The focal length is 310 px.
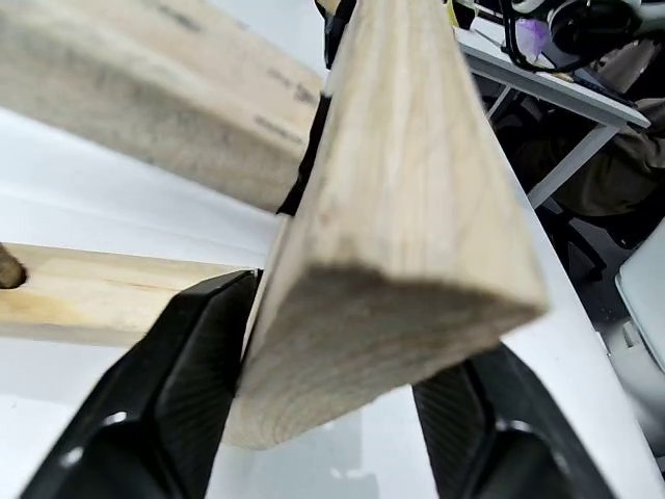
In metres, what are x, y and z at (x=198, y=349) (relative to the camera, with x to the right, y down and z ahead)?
(-0.026, 0.016, 0.060)

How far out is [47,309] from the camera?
0.13m

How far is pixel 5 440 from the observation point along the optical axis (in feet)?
0.40

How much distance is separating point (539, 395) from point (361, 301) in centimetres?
4.1

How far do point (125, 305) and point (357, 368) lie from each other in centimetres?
12.9

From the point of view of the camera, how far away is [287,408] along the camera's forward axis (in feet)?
0.28

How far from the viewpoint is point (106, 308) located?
14.0 cm

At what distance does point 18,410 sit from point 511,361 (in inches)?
7.20

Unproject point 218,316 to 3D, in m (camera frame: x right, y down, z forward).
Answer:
(-0.025, 0.011, 0.069)

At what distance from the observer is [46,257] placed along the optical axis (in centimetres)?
14.4

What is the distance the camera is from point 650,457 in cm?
22.5

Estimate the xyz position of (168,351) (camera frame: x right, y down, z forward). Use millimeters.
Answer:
(-30, 16, 58)

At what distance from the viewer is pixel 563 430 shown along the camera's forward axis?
0.06m

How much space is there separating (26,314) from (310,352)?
142 mm

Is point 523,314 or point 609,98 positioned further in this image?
point 609,98

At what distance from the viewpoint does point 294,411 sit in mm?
86

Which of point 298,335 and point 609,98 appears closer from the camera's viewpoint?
point 298,335

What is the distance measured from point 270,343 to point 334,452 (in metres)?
0.12

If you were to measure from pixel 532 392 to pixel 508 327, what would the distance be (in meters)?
0.02

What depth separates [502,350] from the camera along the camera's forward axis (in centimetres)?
6.3
